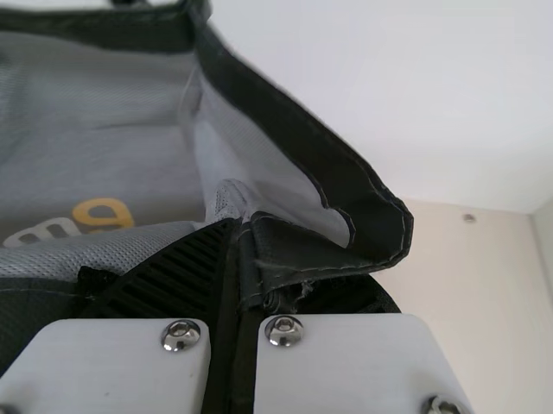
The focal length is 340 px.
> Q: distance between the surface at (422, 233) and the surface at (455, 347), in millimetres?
145 mm.
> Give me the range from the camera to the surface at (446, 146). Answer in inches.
15.7 in.
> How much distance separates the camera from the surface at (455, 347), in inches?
14.9 in.
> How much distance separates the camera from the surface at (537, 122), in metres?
0.351 m.
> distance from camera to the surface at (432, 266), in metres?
0.431 m.
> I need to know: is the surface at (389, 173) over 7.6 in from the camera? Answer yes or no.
Yes.
